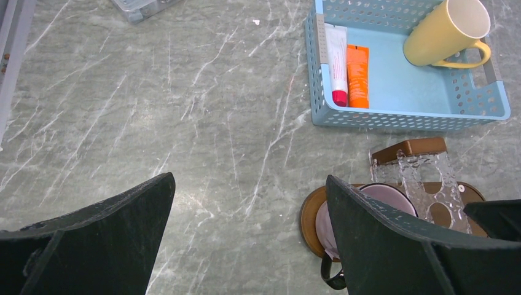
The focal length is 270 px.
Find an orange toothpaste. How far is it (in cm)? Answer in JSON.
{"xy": [357, 74], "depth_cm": 42.7}
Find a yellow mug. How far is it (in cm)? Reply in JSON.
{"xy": [442, 31], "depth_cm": 40.5}
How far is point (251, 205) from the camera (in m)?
0.364
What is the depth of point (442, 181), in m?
0.335
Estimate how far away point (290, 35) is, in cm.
45.0
